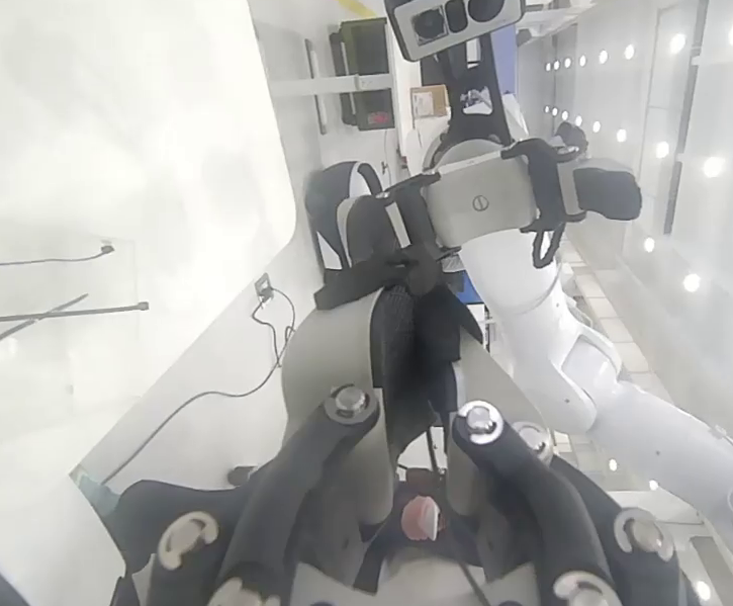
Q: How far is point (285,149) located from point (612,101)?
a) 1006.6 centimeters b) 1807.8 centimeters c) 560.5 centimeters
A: c
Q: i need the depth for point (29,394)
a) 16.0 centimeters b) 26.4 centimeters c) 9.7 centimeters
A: b
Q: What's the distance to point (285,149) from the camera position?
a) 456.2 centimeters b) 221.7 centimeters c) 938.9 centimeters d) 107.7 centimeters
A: b
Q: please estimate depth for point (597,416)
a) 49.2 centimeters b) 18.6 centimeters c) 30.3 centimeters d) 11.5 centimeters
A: a
